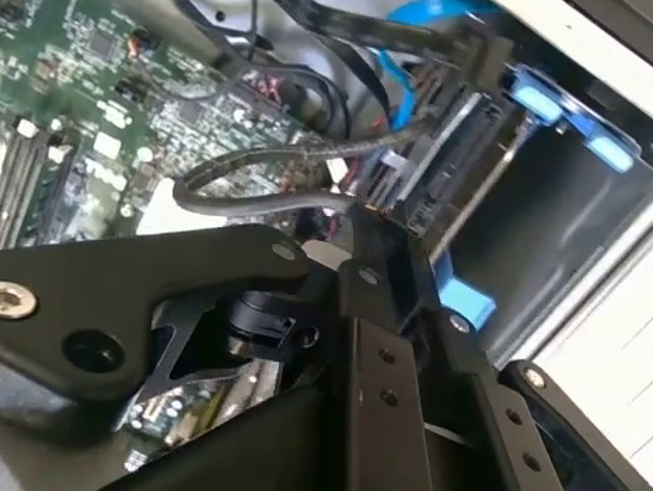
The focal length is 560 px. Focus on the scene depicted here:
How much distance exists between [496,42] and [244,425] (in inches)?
4.65

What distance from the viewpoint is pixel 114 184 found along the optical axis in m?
0.358

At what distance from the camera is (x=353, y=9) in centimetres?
22.8

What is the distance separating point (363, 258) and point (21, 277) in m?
0.073

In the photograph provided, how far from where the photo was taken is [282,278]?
0.345 ft

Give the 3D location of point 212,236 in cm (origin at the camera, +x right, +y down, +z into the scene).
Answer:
(-2.1, -0.2, 10.5)

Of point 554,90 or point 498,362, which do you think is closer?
point 554,90

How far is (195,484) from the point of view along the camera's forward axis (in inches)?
2.58

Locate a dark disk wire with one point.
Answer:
(265, 157)

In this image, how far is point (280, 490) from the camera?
7.0cm

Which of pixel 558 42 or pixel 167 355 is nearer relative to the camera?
pixel 167 355

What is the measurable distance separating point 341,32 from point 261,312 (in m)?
0.084

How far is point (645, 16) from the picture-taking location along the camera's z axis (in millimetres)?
153

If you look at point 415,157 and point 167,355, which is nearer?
point 167,355

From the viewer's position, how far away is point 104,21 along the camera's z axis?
32.1 centimetres

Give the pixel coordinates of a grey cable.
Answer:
(261, 204)

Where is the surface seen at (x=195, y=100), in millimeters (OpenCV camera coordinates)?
(-75, -84, 330)

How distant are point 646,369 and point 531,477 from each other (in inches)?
14.88

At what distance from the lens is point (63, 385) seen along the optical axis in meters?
0.066
